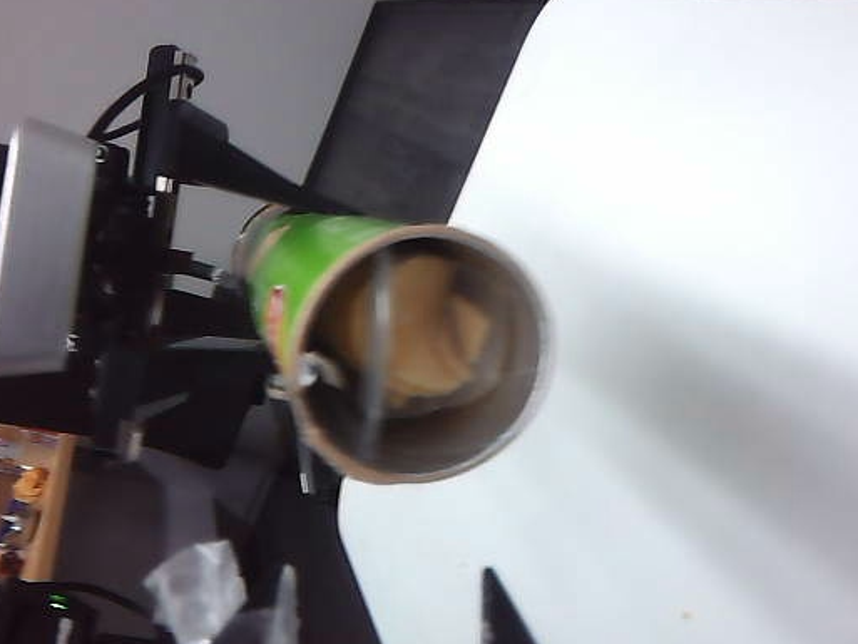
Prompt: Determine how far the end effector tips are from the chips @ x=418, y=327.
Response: 11.9 centimetres.

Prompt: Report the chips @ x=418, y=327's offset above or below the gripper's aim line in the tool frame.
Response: 4.0 centimetres down.

